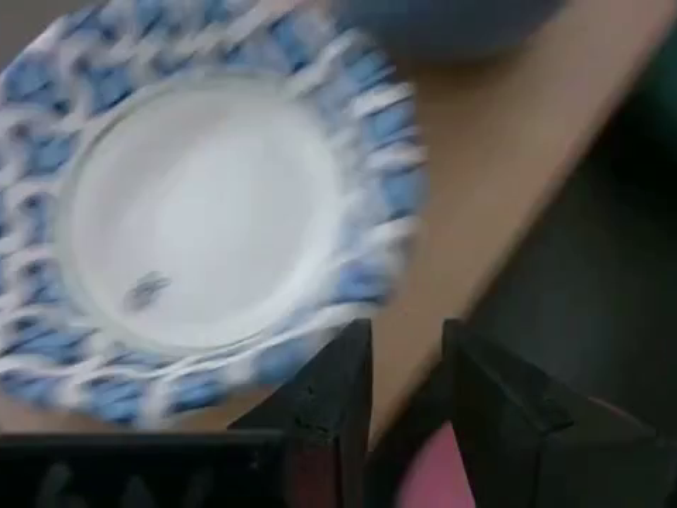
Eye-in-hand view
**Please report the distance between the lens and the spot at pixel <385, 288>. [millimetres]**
The depth is 154 millimetres.

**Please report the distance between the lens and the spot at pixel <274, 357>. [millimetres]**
The depth is 156 millimetres.

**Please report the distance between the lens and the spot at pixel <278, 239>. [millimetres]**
The depth is 208 millimetres.

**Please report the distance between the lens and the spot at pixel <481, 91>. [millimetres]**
The depth is 222 millimetres.

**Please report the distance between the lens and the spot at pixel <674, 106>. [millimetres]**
The depth is 340 millimetres.

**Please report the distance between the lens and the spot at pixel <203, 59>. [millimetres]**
The depth is 213 millimetres.

